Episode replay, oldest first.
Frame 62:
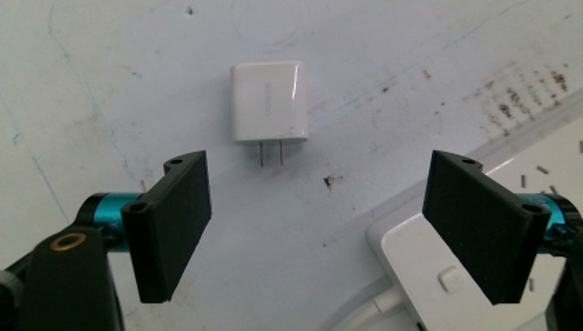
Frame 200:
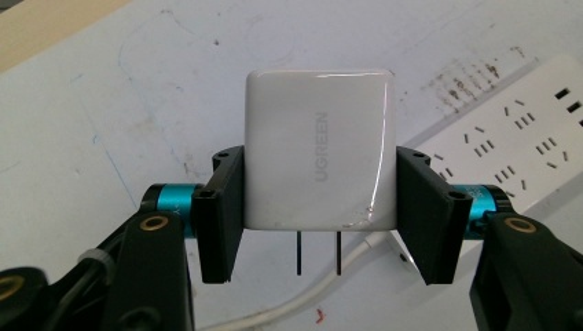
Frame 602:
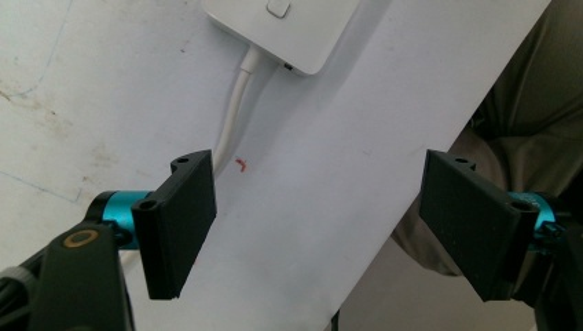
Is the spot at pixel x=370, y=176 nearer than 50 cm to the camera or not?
Yes
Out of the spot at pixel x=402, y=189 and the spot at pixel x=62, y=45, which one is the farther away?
It would be the spot at pixel x=402, y=189.
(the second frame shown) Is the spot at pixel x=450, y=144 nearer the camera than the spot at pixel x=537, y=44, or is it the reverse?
Pretty sure it's the spot at pixel x=450, y=144.
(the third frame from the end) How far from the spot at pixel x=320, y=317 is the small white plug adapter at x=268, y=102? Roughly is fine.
Close to 14 cm.
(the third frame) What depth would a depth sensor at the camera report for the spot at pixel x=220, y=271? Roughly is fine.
26 cm or so.
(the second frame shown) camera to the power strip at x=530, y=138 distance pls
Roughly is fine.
Estimated at 24 cm.
